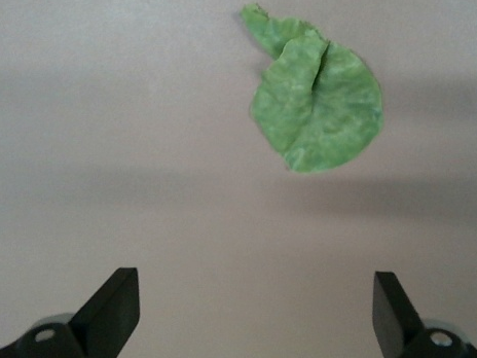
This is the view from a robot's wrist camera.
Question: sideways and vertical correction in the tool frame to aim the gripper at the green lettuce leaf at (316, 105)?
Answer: right 3.8 cm, up 7.6 cm

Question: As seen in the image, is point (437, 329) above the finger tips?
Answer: no

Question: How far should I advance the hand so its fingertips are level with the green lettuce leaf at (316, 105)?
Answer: around 17.2 cm

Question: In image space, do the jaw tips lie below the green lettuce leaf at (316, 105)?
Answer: yes

